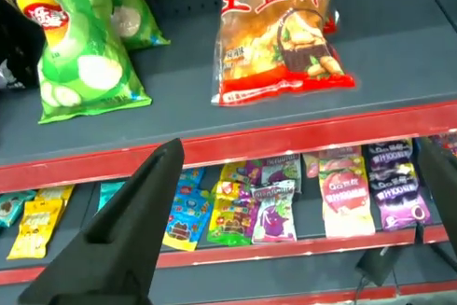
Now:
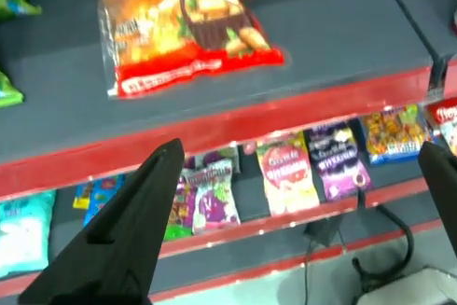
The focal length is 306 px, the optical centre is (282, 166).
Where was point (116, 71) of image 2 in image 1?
[220, 85]
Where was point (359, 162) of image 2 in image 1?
[419, 196]
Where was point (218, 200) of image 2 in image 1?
[279, 215]
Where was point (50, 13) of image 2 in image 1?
[176, 44]
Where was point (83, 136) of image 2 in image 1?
[190, 131]
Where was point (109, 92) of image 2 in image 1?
[212, 101]
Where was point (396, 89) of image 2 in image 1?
[456, 114]
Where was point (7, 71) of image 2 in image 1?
[144, 83]
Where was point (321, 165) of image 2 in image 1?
[380, 195]
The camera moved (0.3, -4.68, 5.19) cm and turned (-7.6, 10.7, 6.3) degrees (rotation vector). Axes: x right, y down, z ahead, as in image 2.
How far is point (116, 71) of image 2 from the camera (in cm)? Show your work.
Same point in image 1: (220, 85)
Lens distortion: small
Corrected for the turn = (220, 85) rotated by (7.6, -10.7, -6.3) degrees = (141, 45)
Disparity in y = 45 - 71 = -26 px
Pixels from centre = 45 - 166 = -121 px
Depth = (focal length * move down - pixels from centre * move ahead) / disparity = (306 * (-4.68) - (-121) * 5.19) / (-26) = (-1432.08 - (-627.99)) / (-26) = -804.09 / (-26) = 30.9 cm
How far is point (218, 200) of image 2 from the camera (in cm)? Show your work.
Same point in image 1: (279, 215)
Lens distortion: small
Corrected for the turn = (279, 215) rotated by (7.6, -10.7, -6.3) degrees = (225, 178)
Disparity in y = 178 - 200 = -22 px
Pixels from centre = 178 - 166 = 12 px
Depth = (focal length * move down - pixels from centre * move ahead) / disparity = (306 * (-4.68) - 12 * 5.19) / (-22) = (-1432.08 - 62.28) / (-22) = -1494.36 / (-22) = 67.9 cm
